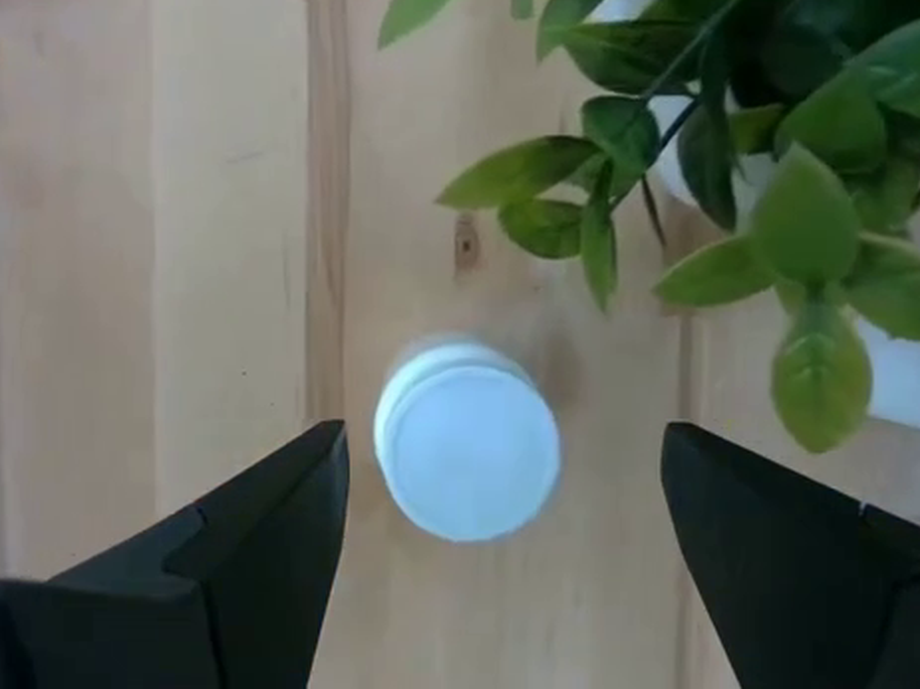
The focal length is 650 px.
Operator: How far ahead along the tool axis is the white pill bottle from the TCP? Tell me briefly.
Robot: It's 13 mm.
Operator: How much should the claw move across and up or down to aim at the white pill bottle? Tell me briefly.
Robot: The offset is 7 mm left and 8 mm down.
